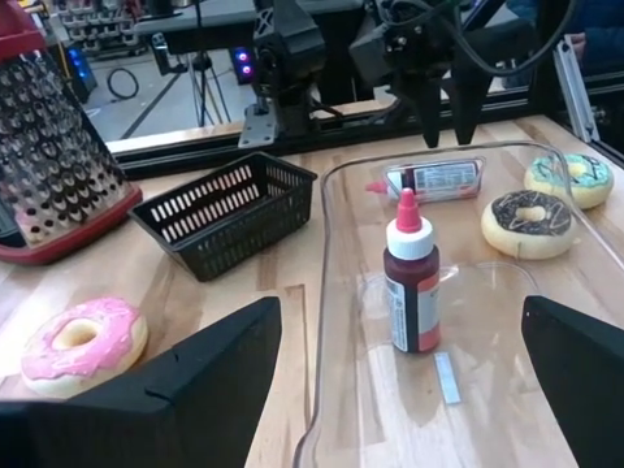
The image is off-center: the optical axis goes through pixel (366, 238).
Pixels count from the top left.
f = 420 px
Query: Tell me the coordinates of the red food-colouring bottle in the camera's frame of reference, where the axes are x right, y forward, z up, in millimeters.
Result: (25, 245, -10)
